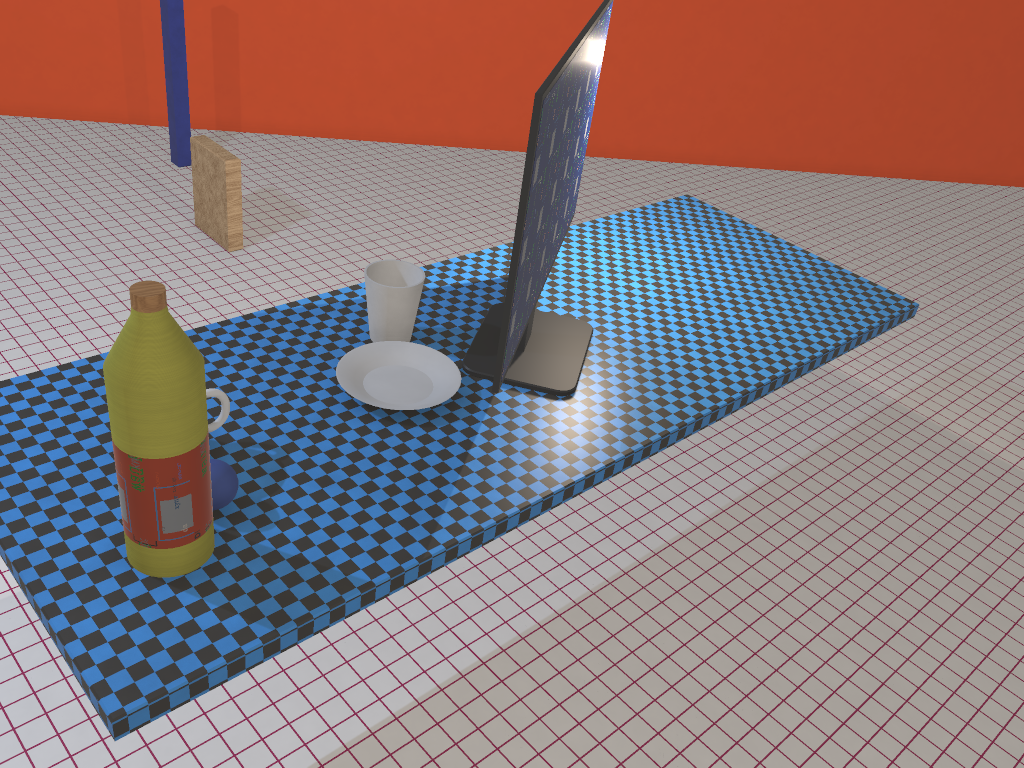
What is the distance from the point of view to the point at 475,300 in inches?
60.43

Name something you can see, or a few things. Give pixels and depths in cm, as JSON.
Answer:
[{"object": "bottle", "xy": [160, 438], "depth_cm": 86.4}, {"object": "cup", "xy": [392, 302], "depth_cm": 132.8}]

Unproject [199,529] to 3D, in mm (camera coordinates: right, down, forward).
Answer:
(-317, 148, 952)

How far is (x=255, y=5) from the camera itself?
134.97 inches

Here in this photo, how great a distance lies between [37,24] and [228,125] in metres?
0.719

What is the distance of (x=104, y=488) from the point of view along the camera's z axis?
1056mm

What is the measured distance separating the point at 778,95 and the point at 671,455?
2303mm

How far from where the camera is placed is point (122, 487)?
2.980 ft

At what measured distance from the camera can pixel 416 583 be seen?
5.962ft

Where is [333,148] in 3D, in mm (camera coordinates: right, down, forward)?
(-697, -919, 3663)

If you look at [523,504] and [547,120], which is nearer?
[547,120]

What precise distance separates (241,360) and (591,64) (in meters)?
0.640

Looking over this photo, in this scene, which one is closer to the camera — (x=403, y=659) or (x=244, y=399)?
(x=244, y=399)

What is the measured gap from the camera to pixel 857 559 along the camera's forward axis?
6.718ft

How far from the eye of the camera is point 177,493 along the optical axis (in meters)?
0.906

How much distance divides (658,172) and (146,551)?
3313mm

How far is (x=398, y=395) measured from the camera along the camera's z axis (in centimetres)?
127.5

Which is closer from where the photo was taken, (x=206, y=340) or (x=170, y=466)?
(x=170, y=466)
